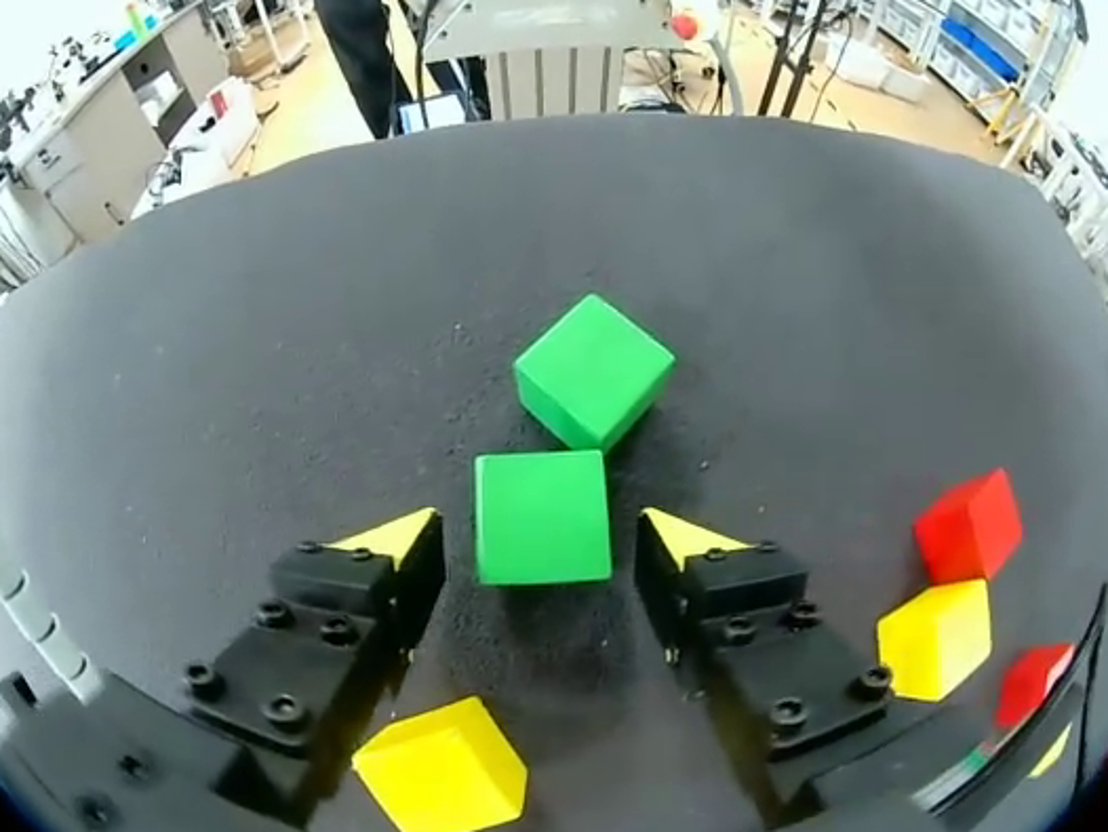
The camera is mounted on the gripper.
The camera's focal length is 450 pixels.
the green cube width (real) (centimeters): 2.9
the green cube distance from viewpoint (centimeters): 9.3
